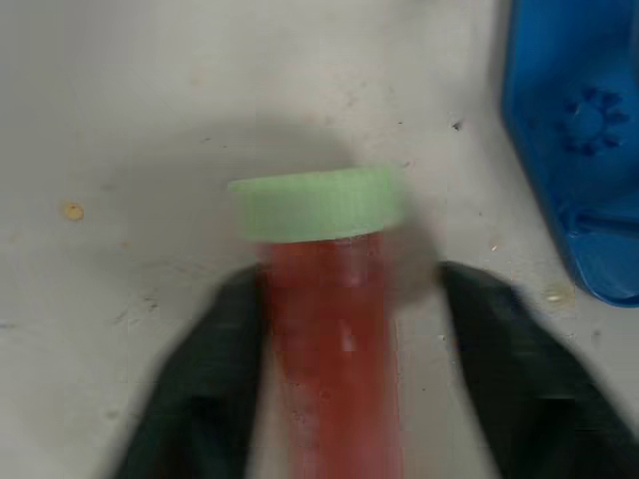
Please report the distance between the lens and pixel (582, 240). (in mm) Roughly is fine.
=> 106 millimeters or so.
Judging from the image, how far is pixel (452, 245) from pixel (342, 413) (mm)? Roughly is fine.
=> Approximately 52 millimeters.
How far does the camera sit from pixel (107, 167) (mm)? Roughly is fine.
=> Depth: 103 millimeters.
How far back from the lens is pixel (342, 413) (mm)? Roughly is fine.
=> 95 millimeters, roughly.
